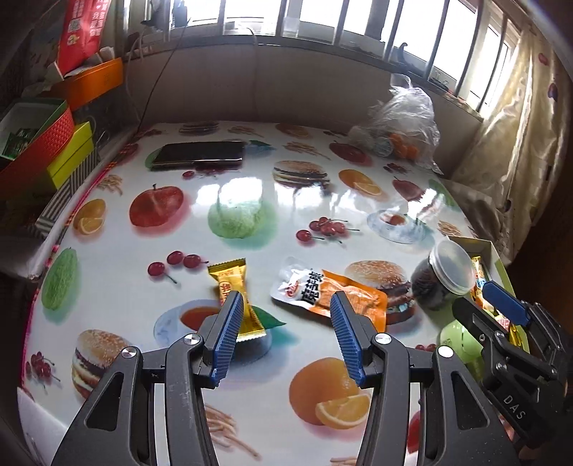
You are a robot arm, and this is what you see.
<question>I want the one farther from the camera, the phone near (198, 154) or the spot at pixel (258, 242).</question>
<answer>phone near (198, 154)</answer>
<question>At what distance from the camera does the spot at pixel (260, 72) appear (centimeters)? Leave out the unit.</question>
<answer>40.7</answer>
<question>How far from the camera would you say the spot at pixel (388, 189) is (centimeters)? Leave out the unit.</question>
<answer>36.1</answer>
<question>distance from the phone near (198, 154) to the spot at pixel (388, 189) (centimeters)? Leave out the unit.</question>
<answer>33.8</answer>
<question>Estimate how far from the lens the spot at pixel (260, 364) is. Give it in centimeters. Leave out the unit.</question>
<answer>16.6</answer>
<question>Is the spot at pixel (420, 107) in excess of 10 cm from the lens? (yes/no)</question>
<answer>yes</answer>
